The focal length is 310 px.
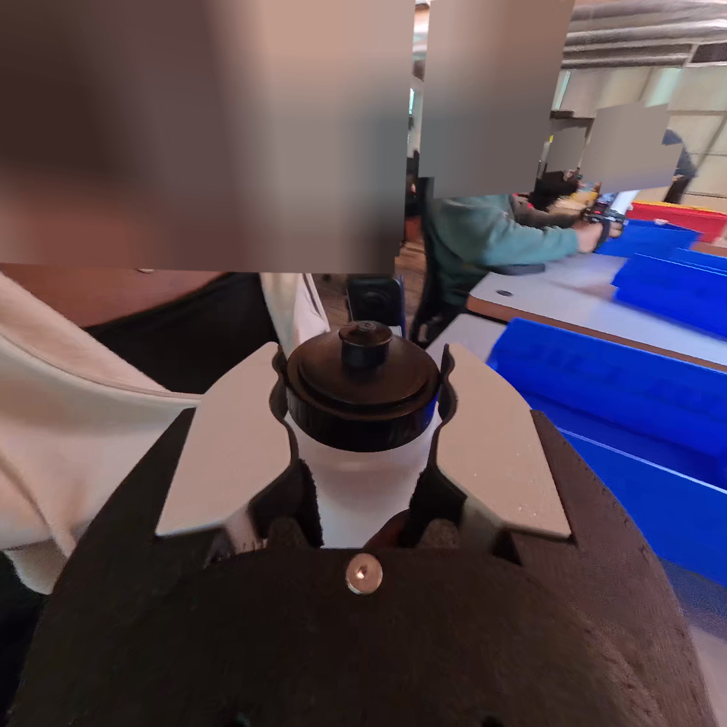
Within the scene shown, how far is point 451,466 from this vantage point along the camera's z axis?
7.3cm

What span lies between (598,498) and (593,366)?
0.42 metres

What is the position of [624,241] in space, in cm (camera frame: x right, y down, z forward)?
(89.7, -42.0, 104.9)

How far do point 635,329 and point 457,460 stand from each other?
27.84 inches

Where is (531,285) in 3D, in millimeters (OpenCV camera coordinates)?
(416, -193, 753)

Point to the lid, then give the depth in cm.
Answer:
(362,397), 10.9 cm

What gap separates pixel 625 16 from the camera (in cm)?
413.2

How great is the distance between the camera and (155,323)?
9.06 inches

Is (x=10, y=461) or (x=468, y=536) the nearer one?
(x=468, y=536)

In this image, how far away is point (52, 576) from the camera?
23.8 cm

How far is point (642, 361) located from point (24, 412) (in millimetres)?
570

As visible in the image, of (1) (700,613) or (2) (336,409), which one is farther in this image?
(1) (700,613)

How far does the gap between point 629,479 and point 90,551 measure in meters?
0.33

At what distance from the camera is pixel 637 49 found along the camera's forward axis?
4622 millimetres

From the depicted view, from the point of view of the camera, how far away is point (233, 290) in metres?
0.28

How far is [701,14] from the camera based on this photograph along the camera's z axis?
3.92 metres

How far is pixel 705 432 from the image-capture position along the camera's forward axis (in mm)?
367

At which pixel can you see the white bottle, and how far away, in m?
[362,472], 0.129 m

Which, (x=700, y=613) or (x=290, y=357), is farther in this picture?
(x=700, y=613)
